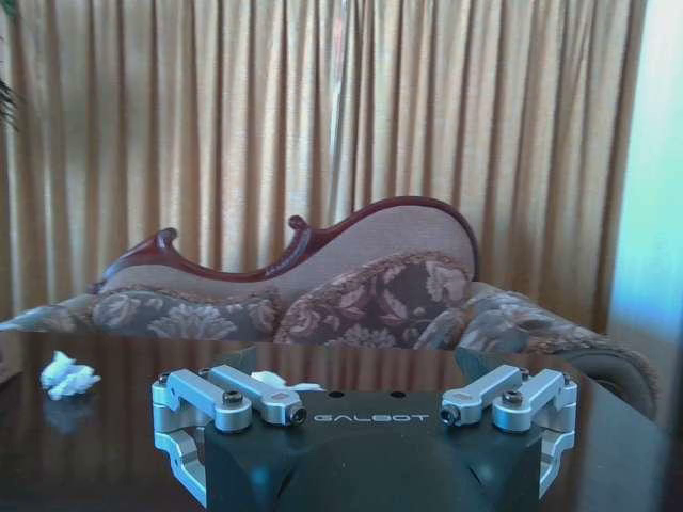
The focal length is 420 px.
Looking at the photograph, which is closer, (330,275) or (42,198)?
(330,275)

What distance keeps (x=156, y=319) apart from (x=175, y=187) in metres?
1.006

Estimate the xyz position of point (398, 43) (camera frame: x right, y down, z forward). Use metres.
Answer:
(0.331, -1.173, 2.265)

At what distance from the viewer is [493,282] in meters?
2.404

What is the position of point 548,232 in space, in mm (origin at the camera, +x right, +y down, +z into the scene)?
(1201, -149, 2378)

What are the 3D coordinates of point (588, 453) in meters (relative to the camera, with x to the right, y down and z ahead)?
(0.243, 0.191, 0.402)

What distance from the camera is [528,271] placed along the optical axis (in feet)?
7.808

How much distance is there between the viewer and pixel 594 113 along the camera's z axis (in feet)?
7.607

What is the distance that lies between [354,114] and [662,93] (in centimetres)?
139.2

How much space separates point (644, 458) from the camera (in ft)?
1.315

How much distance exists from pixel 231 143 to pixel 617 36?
7.197 feet

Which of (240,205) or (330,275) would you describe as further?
(240,205)

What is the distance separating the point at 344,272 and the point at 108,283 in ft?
3.347

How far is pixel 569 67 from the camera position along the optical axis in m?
2.295

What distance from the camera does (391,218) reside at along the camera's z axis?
5.890 ft

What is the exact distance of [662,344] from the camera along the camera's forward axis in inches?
66.59

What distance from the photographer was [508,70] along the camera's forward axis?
2292 mm

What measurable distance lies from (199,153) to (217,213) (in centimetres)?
34.6

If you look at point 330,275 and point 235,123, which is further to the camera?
point 235,123

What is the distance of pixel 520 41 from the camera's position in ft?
7.447

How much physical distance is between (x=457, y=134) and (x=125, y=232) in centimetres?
195.1
